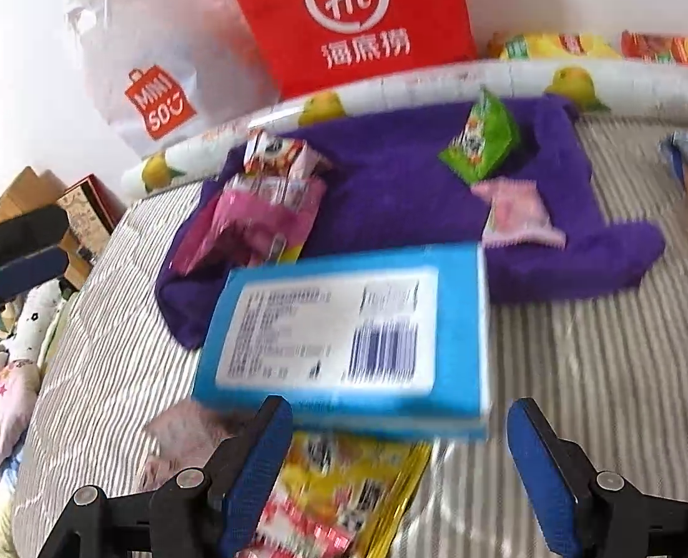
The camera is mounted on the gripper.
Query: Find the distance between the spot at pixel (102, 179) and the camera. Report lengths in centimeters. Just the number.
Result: 73.0
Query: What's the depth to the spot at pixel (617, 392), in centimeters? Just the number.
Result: 16.5
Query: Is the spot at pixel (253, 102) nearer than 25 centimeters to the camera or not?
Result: No
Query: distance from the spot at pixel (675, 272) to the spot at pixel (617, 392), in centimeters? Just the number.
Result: 10.4
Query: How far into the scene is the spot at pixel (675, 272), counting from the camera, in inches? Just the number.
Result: 7.4
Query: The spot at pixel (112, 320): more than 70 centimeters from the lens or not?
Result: No
